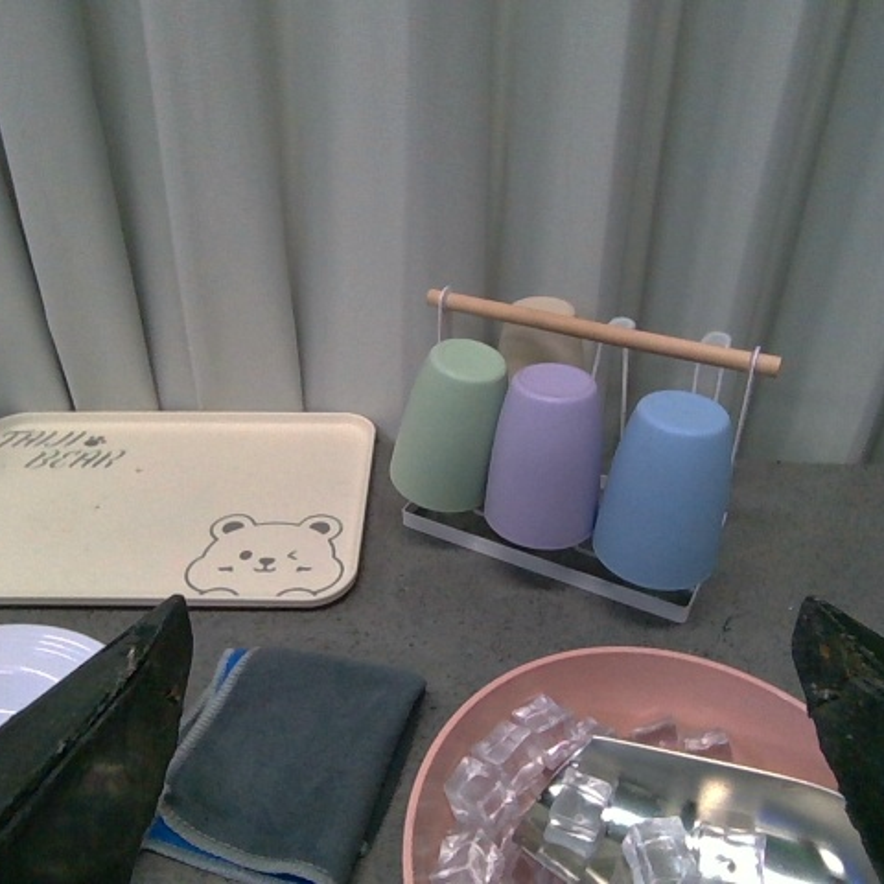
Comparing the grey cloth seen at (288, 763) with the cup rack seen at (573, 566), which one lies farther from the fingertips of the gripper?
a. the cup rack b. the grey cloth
a
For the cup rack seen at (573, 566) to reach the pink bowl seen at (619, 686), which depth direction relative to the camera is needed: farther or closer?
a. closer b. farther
a
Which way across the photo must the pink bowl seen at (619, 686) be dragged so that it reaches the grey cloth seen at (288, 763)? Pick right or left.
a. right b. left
b
